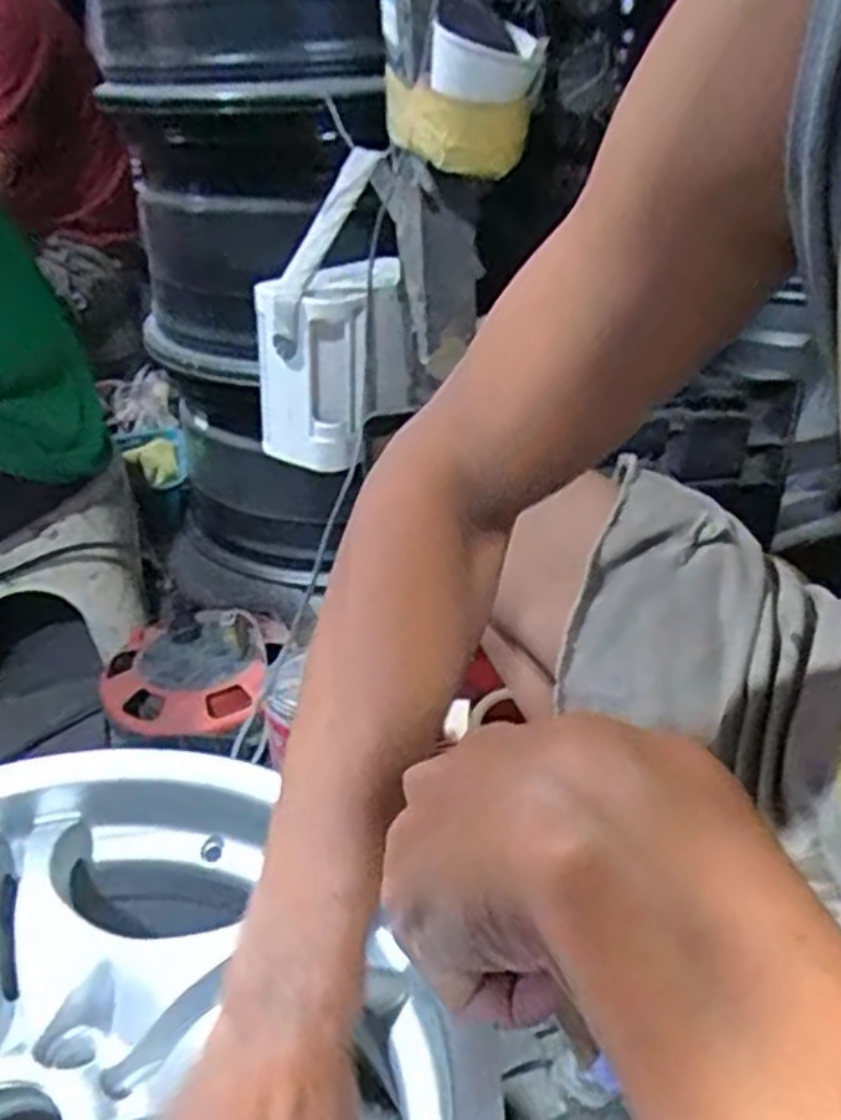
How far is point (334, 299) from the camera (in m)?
0.762
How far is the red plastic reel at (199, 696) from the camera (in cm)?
91.6
